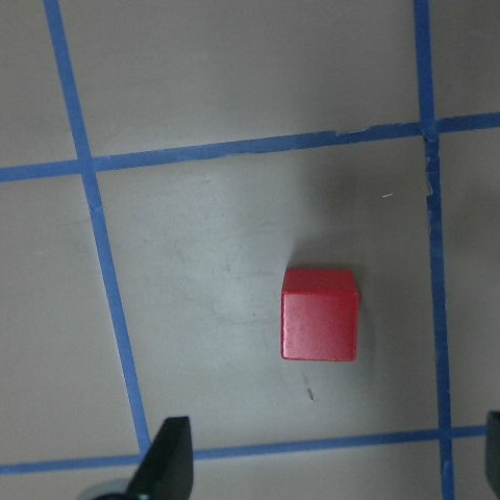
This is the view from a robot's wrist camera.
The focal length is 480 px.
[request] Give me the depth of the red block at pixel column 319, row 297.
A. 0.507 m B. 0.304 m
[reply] B
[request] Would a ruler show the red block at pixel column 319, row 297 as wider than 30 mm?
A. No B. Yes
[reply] B
